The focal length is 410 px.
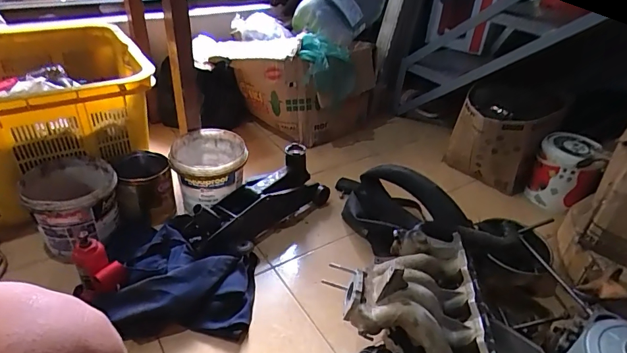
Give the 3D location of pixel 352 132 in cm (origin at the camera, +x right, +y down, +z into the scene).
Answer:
(15.5, -17.6, 163.0)

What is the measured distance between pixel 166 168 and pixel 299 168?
37.7 centimetres

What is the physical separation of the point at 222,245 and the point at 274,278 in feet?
0.52

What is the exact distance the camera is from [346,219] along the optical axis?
3.976 ft

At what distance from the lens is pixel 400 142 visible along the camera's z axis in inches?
68.14

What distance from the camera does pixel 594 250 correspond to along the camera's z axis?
104.4 cm

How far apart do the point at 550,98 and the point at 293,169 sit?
0.90m

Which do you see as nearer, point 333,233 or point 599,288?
point 599,288

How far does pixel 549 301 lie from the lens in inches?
41.75

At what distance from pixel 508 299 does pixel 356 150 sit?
2.545 ft

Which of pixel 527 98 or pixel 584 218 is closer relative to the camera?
pixel 584 218

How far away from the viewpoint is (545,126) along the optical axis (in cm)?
134.2

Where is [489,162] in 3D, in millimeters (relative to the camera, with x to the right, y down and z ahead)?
(593, -48, 1391)

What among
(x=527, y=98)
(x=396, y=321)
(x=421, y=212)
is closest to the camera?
(x=396, y=321)

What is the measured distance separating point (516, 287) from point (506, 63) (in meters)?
0.78

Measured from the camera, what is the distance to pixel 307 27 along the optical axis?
1620 millimetres

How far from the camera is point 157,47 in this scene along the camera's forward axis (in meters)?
1.62

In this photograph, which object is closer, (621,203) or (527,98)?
(621,203)

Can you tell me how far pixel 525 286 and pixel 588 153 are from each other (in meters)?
0.55

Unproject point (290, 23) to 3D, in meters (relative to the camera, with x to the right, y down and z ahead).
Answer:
(-0.097, -0.654, 1.760)

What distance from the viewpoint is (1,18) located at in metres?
1.39

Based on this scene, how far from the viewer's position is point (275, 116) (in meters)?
1.57

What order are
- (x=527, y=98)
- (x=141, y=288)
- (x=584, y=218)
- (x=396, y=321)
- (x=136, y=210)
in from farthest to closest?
(x=527, y=98) > (x=136, y=210) > (x=584, y=218) > (x=141, y=288) > (x=396, y=321)
